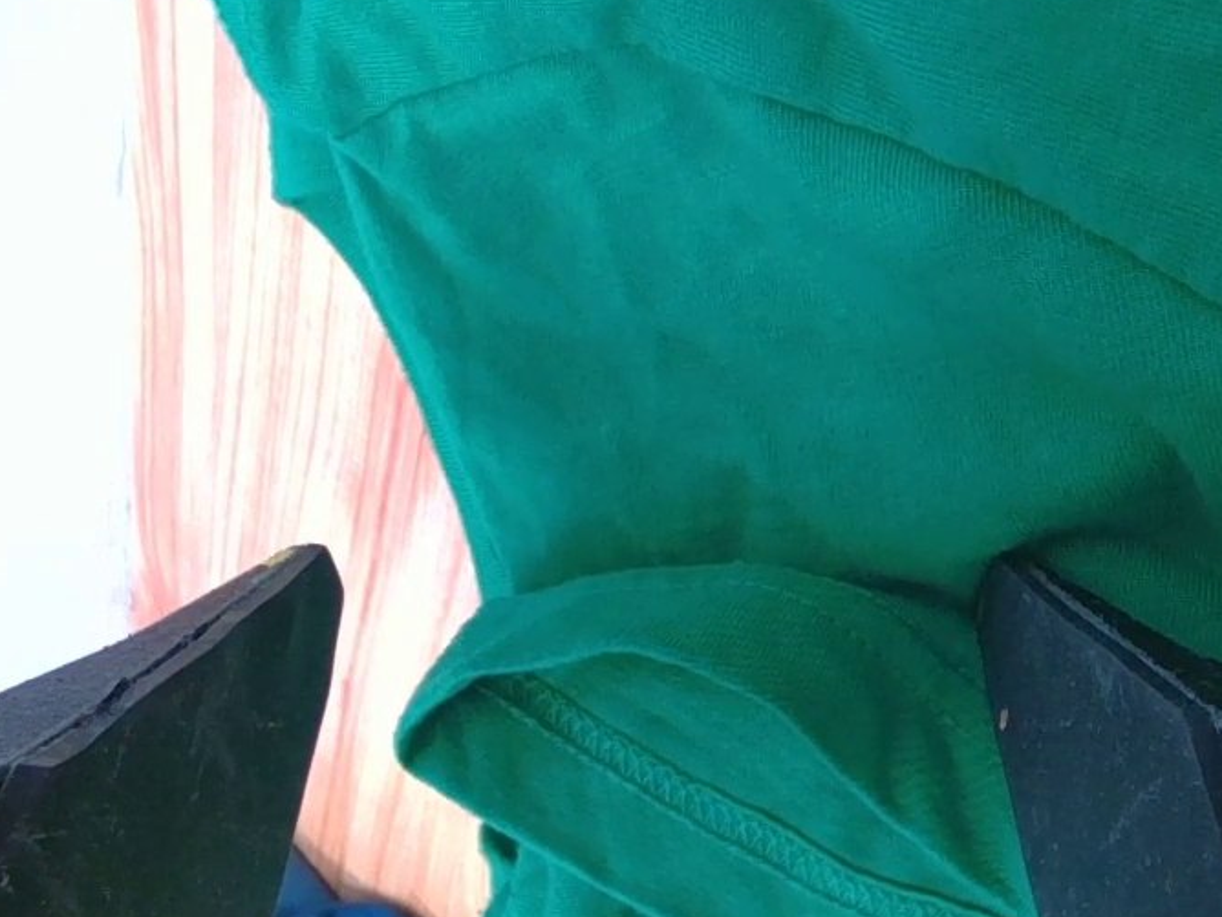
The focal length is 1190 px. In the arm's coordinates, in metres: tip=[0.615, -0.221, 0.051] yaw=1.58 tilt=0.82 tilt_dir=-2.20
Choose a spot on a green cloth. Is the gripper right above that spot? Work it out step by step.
Green cloth: pixel (1111, 167)
Going straight down, the gripper lands at: (699, 567)
Gap right in the image: about 0.041 m
Gap up in the image: about 0.055 m
Image right, in the arm's axes = (cos(yaw), sin(yaw)) = (cos(1.58), sin(1.58)) = (-0.009, 1.000)
Image up, in the arm's axes = (-sin(yaw), cos(yaw)) = (-1.000, -0.009)
Move = gap right * image right + gap up * image up = 0.041 * (-0.009, 1.000) + 0.055 * (-1.000, -0.009) = (-0.055, 0.041) m
New position = tip + move = (0.615, -0.221) + (-0.055, 0.041) = (0.560, -0.180) m
Distance to move = sqrt((-0.055)^2 + 0.041^2) = 0.069 m
Lined up (within 0.02 m)? 0.069 >= 0.02, so no
